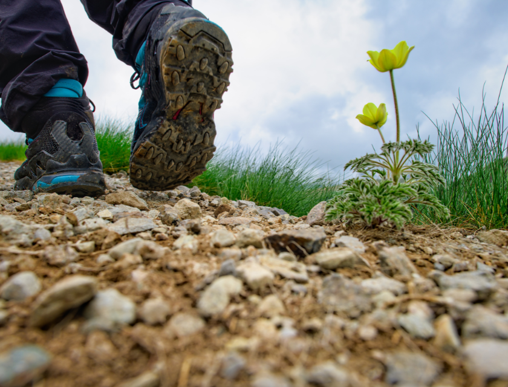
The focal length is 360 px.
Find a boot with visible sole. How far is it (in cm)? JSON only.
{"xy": [179, 98], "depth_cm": 44.6}
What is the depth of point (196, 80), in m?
0.44
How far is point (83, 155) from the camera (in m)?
0.53
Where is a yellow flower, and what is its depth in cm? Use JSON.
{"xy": [390, 57], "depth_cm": 44.5}
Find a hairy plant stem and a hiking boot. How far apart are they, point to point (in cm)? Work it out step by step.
Hairy plant stem: pixel (396, 117), depth ~ 45.8 cm
Hiking boot: pixel (61, 149), depth ~ 52.5 cm
Offset in the image plane ~ 46.3 cm
Depth offset = 52.5 - 45.8 = 6.7 cm
Total distance = sqrt(offset in the image plane**2 + depth offset**2) = sqrt(46.3**2 + 6.7**2) = 46.8 cm
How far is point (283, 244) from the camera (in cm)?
32.1
